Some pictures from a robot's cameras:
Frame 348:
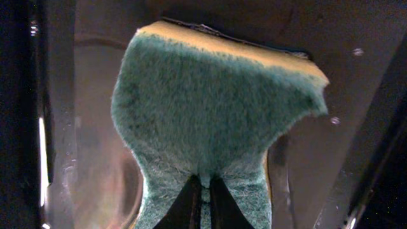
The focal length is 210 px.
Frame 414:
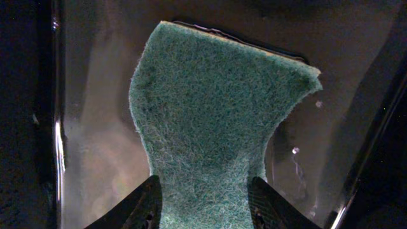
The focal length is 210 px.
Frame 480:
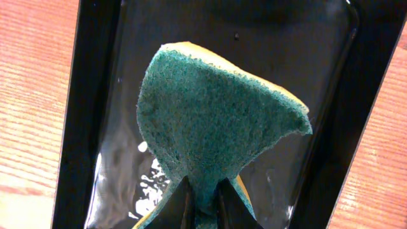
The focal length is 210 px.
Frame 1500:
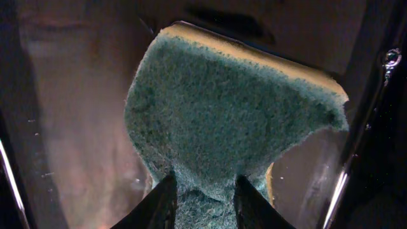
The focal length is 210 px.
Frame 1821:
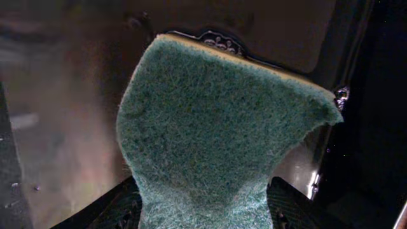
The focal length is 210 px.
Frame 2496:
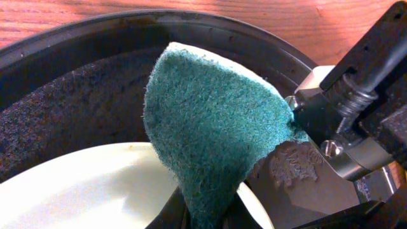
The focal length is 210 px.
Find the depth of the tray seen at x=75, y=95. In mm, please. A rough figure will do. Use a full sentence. Measured from the camera, the tray seen at x=75, y=95 is 118 mm away.
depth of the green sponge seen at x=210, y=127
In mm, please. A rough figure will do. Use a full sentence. In this image, the depth of the green sponge seen at x=210, y=127 is roughly 70 mm.
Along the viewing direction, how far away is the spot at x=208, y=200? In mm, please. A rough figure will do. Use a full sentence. Along the camera's viewing axis, the spot at x=208, y=200 is 71 mm out.
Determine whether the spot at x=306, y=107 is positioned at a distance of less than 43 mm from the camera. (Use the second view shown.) no
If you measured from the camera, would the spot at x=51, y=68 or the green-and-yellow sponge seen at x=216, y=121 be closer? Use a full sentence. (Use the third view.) Of the two, the spot at x=51, y=68 and the green-and-yellow sponge seen at x=216, y=121, the one nearest the camera is the green-and-yellow sponge seen at x=216, y=121.
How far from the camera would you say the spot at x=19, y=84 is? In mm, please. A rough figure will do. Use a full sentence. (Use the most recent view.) The camera is separated from the spot at x=19, y=84 by 106 mm.
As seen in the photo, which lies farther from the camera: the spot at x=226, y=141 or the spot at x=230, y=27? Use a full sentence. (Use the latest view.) Comparing the spot at x=230, y=27 and the spot at x=226, y=141, the more distant object is the spot at x=230, y=27.
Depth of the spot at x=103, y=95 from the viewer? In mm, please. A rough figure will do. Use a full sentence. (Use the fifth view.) The spot at x=103, y=95 lies at roughly 94 mm from the camera.
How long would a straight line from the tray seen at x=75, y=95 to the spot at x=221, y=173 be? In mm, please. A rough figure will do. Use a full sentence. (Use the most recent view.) The real-world distance between the tray seen at x=75, y=95 and the spot at x=221, y=173 is approximately 98 mm.
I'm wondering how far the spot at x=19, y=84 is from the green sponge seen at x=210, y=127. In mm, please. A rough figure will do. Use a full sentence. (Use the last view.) The distance from the green sponge seen at x=210, y=127 to the spot at x=19, y=84 is 107 mm.
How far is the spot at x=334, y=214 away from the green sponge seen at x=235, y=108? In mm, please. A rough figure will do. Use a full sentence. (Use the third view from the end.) The segment joining the spot at x=334, y=214 and the green sponge seen at x=235, y=108 has a length of 95 mm.
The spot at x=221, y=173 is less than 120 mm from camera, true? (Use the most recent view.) yes
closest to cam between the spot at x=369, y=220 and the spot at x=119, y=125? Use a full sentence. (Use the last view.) In the comparison between the spot at x=369, y=220 and the spot at x=119, y=125, the closer to the camera is the spot at x=369, y=220.
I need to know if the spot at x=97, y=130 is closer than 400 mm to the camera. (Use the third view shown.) yes
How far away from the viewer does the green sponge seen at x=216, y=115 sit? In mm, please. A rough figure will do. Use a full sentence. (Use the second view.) The distance from the camera to the green sponge seen at x=216, y=115 is 103 mm.
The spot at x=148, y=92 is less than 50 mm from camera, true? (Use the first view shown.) no
